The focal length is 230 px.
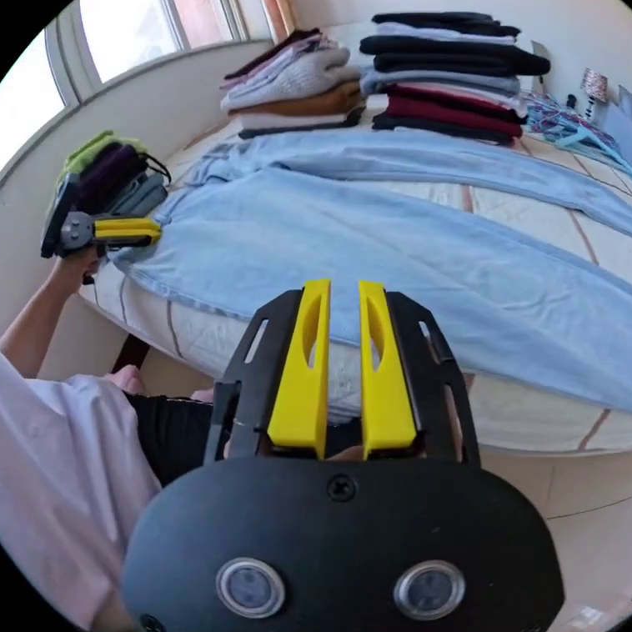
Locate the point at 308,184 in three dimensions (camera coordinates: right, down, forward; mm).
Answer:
(-16, -193, 315)

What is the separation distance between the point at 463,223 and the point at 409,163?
16.5 cm

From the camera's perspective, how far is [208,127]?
1.04 metres

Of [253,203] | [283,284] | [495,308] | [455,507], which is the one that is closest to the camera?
[455,507]

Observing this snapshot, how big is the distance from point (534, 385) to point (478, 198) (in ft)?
0.87

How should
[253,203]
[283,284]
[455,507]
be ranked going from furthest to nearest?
[253,203] > [283,284] > [455,507]

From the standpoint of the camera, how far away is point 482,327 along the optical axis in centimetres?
17.4

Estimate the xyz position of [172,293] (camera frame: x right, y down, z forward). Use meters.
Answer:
(-0.221, -0.033, 0.324)

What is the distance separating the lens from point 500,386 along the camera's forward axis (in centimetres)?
16.7

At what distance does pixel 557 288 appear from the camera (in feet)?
0.54

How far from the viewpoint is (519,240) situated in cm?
20.7

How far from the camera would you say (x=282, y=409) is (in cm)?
6.8

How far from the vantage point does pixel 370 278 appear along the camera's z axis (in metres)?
0.23

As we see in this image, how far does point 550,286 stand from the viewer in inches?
6.68

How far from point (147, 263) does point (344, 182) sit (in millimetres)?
353

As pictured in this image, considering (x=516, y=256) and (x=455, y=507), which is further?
(x=516, y=256)

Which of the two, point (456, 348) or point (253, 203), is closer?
point (456, 348)

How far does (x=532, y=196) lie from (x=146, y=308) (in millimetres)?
697

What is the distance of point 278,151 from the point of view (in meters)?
0.51

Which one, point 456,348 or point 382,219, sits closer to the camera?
point 456,348

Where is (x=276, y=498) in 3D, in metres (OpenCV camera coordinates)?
(-0.010, 0.041, 0.044)

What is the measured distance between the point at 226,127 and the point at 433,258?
3.897 feet

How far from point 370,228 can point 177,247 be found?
1.000 ft
